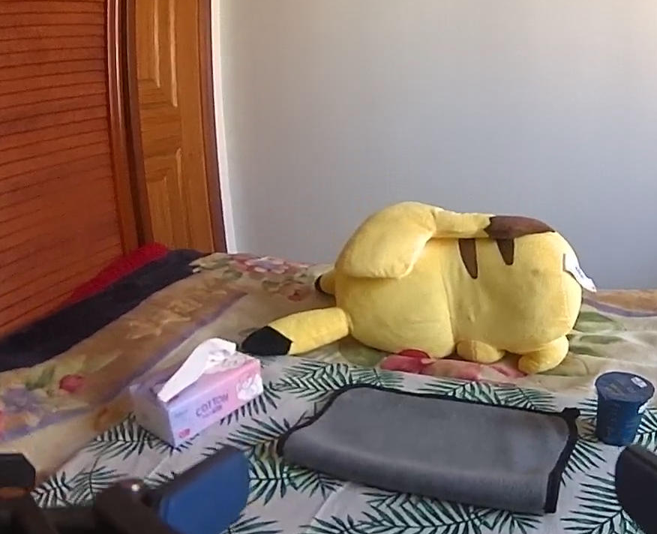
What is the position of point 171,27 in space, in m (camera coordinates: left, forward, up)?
(0.613, 1.882, 0.888)

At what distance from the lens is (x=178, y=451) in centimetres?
61.3

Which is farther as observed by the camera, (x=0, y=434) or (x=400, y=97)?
(x=400, y=97)

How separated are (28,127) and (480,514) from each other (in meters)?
0.97

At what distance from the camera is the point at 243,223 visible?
2.29 meters

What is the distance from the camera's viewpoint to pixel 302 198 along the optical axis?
6.974 ft

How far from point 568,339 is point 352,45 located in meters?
1.39

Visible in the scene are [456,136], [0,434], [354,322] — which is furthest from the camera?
[456,136]

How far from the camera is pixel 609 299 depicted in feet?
3.07

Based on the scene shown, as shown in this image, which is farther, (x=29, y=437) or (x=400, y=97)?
(x=400, y=97)

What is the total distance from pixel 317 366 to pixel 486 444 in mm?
300

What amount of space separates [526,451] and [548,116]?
135.2 cm

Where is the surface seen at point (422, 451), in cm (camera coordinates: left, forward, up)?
(-9.6, 55.5, -19.4)

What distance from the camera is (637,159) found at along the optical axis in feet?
4.95

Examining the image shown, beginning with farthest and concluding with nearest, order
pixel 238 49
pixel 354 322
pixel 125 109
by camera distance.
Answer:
pixel 238 49 > pixel 125 109 > pixel 354 322

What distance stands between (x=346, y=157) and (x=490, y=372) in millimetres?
1343

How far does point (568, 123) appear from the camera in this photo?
1585 millimetres

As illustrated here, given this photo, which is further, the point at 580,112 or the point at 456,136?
the point at 456,136

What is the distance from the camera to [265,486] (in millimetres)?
541

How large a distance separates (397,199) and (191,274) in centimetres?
96.5

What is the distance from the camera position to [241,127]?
216.0 cm

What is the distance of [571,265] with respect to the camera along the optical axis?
2.477ft

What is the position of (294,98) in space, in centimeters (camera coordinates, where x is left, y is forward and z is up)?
(14.2, 201.3, 62.6)
